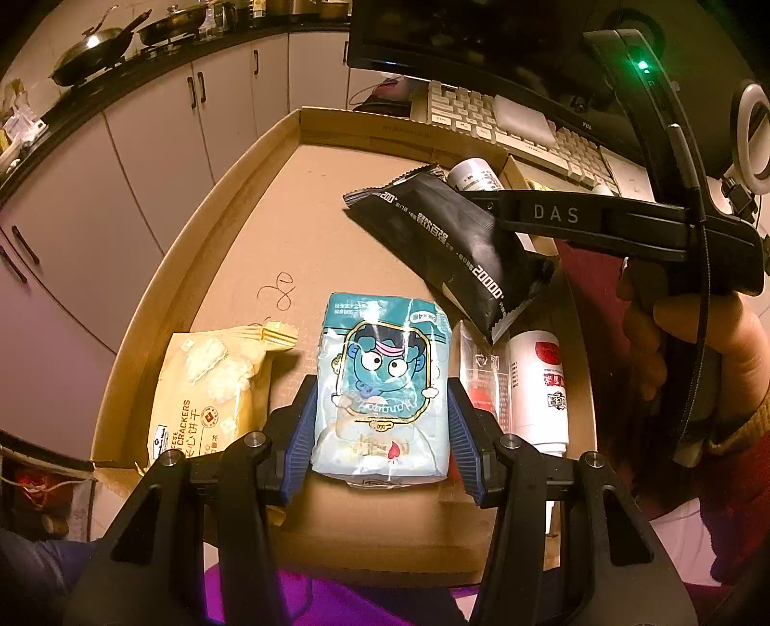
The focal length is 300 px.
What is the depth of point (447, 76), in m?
0.299
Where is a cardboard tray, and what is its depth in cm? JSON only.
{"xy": [271, 242], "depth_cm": 17.3}
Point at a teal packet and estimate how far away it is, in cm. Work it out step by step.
Position in the image: (383, 348)
Edges: (318, 387), (446, 395)
Apparent size = sqrt((446 - 318)^2 + (395 - 387)^2) = 128 px
True size ≈ 4.9 cm
Distance from the camera = focal length * true size / apparent size = 300 * 4.9 / 128 = 11.5 cm
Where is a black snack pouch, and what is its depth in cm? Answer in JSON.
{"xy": [450, 242], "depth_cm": 14.5}
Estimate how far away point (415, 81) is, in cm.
33.9
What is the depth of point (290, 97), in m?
1.309
